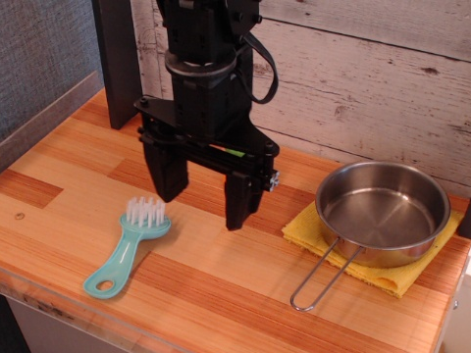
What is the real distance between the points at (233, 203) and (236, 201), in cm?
0.4
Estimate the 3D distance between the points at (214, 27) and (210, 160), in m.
0.088
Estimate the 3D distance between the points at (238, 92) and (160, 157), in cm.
6.7
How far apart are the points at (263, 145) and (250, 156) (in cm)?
1.4
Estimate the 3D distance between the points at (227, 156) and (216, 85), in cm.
5.1
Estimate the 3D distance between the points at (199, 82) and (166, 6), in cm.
4.3
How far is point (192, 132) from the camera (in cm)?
35.5
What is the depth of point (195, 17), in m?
0.304
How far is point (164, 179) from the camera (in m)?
0.397
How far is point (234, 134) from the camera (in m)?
0.353
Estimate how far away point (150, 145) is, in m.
0.379
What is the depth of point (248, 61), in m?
0.352
